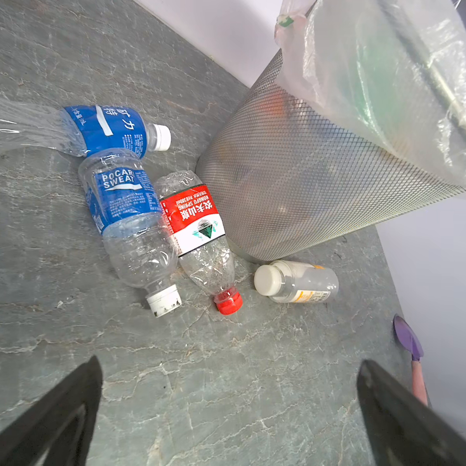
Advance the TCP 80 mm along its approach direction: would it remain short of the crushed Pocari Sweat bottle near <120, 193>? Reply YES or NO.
YES
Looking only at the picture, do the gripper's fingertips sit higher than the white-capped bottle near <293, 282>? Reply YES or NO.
NO.
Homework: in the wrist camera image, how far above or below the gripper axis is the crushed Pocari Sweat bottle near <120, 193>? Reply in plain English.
To line the gripper up with the crushed Pocari Sweat bottle near <120, 193> in its own frame, it must move 4 mm up.
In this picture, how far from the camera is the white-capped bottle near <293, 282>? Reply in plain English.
Seen from the camera, the white-capped bottle near <293, 282> lies at a depth of 369 mm.
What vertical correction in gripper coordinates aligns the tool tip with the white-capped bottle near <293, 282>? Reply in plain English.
In the end effector's frame, the vertical correction needed to align with the white-capped bottle near <293, 282> is 140 mm down.
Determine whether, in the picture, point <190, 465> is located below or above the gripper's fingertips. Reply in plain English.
Point <190, 465> appears below the gripper's fingertips in the picture.
